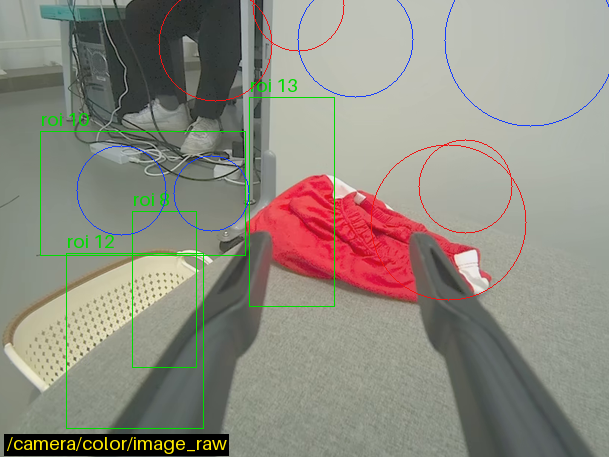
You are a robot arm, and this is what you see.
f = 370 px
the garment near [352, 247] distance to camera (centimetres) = 37.3
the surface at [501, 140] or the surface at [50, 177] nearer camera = surface at [501, 140]
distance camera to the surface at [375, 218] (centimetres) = 44.5
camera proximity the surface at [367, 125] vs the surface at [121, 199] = surface at [367, 125]
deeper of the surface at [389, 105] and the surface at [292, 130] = surface at [292, 130]
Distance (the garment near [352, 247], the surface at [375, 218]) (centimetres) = 8.8
